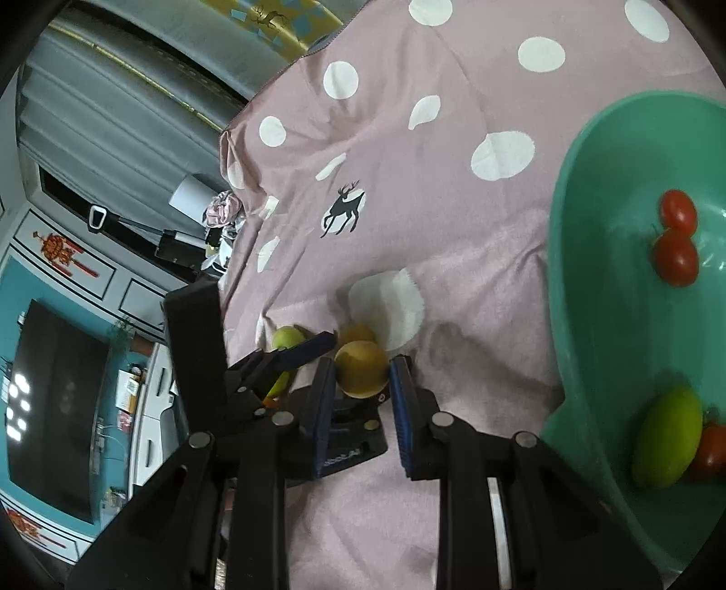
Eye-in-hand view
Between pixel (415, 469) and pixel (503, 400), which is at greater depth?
pixel (503, 400)
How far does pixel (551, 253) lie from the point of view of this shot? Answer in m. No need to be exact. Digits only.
0.07
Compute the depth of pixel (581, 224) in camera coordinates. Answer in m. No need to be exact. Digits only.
0.08
